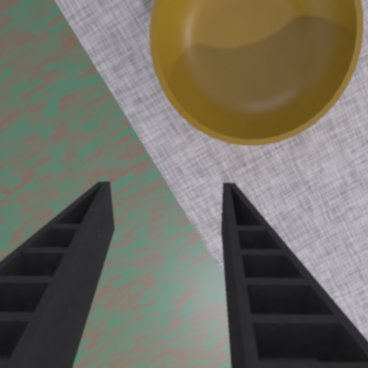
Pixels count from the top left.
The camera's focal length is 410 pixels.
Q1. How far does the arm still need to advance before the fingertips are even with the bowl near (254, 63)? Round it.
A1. 9 cm.

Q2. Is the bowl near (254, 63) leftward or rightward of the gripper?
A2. Right.

